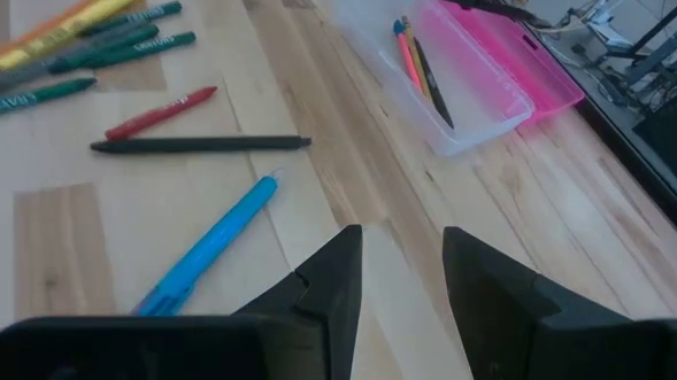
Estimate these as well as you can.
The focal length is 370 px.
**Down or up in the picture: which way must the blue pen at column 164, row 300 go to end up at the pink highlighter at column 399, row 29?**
Up

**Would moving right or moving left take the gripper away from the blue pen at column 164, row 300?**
Right

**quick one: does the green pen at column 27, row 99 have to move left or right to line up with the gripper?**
Right

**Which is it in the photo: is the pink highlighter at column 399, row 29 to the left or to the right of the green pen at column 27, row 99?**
Right

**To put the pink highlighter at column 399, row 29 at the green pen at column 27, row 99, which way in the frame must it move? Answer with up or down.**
Down

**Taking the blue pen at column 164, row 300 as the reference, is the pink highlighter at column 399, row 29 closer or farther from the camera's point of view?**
Farther

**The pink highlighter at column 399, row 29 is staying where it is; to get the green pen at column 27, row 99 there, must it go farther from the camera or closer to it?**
Farther

